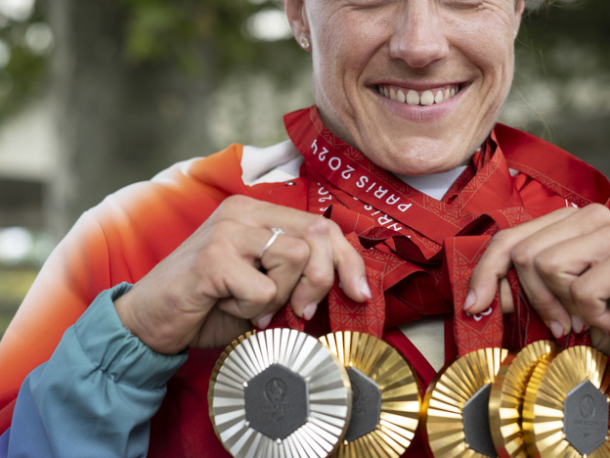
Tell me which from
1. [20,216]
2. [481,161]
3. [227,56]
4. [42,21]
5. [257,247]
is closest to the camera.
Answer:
[257,247]

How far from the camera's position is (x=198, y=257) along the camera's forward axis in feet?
4.75

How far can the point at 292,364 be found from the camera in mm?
1466

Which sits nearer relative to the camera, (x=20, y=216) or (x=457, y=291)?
(x=457, y=291)

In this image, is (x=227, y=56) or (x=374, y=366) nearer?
(x=374, y=366)

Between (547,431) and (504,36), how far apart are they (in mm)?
609

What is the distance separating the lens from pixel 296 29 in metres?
1.89

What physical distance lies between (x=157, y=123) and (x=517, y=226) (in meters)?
4.16

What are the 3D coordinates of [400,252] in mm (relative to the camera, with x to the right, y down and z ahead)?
(139, 35, 1617)

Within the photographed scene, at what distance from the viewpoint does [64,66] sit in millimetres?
5753

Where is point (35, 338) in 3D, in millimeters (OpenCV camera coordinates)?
(-403, 162, 1698)

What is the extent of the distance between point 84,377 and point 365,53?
2.05ft

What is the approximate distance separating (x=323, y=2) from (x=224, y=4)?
3706mm

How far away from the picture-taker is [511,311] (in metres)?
1.57

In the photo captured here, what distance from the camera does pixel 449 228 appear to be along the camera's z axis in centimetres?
166

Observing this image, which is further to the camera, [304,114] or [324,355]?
[304,114]

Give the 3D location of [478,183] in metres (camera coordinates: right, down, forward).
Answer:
(0.28, -0.07, 1.76)

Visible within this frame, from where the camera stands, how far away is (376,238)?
5.34 ft

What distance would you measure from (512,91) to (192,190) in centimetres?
70

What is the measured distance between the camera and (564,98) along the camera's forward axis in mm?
13980

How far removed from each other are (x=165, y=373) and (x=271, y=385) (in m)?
0.14

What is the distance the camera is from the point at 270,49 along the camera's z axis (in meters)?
11.1

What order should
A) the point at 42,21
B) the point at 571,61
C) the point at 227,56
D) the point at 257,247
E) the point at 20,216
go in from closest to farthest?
the point at 257,247 < the point at 227,56 < the point at 42,21 < the point at 571,61 < the point at 20,216
